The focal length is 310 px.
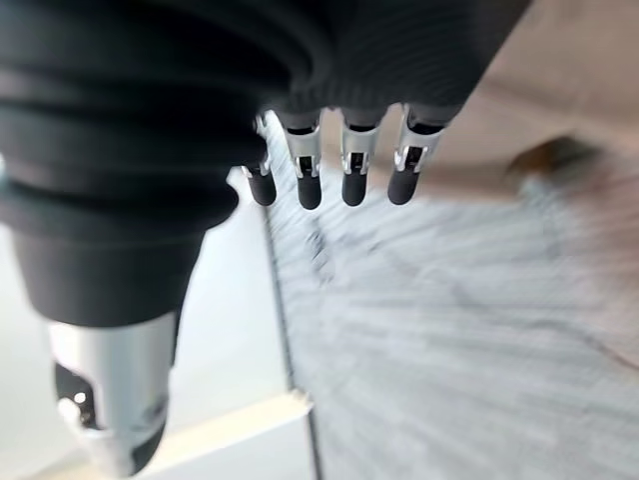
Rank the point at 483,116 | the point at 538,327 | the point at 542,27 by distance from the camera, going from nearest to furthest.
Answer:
1. the point at 542,27
2. the point at 483,116
3. the point at 538,327

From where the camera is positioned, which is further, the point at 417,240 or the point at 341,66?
the point at 417,240

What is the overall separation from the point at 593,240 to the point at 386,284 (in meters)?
0.62

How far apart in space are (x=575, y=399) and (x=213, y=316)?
1897 millimetres

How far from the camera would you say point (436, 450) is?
102.5 centimetres

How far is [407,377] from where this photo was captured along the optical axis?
3.594 ft

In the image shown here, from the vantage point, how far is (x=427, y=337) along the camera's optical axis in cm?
97.5

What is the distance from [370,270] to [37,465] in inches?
79.43

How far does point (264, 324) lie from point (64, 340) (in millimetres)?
2270

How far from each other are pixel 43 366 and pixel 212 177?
7.290ft

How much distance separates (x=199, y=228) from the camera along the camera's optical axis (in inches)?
2.57

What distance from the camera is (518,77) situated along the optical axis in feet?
1.06

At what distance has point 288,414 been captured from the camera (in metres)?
1.95

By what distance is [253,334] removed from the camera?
7.311ft

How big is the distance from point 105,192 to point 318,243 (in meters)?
1.54

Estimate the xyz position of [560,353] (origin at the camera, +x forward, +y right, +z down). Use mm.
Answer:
(635, 512, 195)

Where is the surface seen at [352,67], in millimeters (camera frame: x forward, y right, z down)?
(71, 10, -42)

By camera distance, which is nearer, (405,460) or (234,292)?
(405,460)

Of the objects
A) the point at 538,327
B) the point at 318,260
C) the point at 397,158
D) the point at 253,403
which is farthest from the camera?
the point at 253,403

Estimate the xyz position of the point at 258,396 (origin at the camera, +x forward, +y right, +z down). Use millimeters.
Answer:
(2154, -329, 956)

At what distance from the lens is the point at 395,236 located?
103.4 cm

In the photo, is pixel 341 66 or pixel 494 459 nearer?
pixel 341 66

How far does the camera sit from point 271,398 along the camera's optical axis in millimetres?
2120
